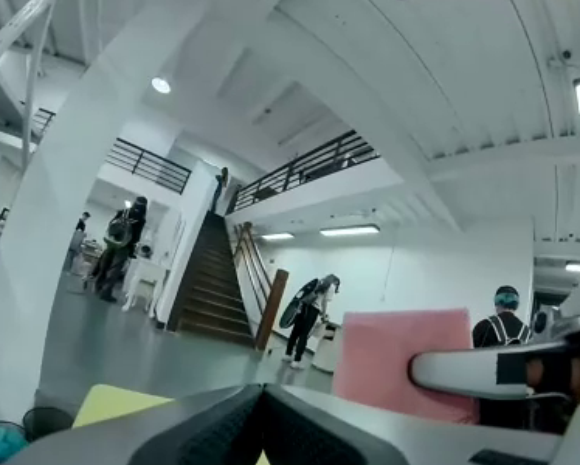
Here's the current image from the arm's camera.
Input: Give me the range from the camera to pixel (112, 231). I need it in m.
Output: ~2.7 m
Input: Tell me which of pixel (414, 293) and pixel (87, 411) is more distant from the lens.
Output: pixel (414, 293)
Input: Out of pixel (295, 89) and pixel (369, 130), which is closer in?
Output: pixel (369, 130)
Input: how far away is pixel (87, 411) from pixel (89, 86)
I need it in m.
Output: ~1.2 m
